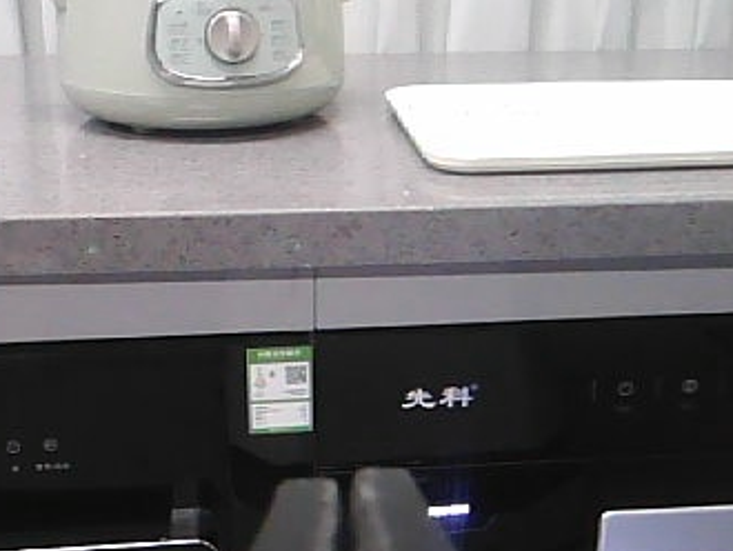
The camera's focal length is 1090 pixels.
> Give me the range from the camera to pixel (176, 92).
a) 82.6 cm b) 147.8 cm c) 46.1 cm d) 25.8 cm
a) 82.6 cm
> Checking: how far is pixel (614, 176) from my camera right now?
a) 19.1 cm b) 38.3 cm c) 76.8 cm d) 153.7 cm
c) 76.8 cm
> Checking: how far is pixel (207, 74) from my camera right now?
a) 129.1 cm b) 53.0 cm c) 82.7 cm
c) 82.7 cm
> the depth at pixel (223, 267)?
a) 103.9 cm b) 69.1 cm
b) 69.1 cm
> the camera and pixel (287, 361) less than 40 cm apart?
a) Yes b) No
b) No
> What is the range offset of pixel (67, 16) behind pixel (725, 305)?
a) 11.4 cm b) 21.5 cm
a) 11.4 cm
